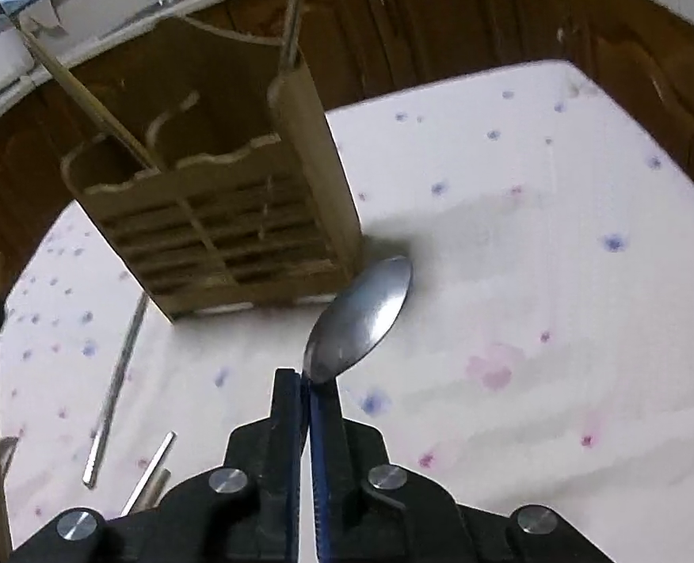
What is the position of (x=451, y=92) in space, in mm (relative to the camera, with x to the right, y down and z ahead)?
(106, -185, 454)

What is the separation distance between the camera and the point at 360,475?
0.084 meters

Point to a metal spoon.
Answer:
[360,314]

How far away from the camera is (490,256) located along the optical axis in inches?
11.80

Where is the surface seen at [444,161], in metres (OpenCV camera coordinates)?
(0.080, -0.095, 0.381)

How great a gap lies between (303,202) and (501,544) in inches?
8.26

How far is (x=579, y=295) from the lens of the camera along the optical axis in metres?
0.259

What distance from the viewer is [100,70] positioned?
1.189m

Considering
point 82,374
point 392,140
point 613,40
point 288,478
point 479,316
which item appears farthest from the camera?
point 613,40

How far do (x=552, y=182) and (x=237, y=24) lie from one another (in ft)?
3.427

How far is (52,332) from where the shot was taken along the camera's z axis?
38.3cm

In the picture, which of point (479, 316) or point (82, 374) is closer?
point (479, 316)

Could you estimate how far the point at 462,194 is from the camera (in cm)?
34.8

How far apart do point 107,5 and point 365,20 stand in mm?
1165

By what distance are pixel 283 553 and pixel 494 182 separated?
32.4 cm

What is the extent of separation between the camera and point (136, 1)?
1.522 m

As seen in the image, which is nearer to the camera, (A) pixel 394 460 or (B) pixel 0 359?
(A) pixel 394 460

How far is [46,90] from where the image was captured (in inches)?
49.03
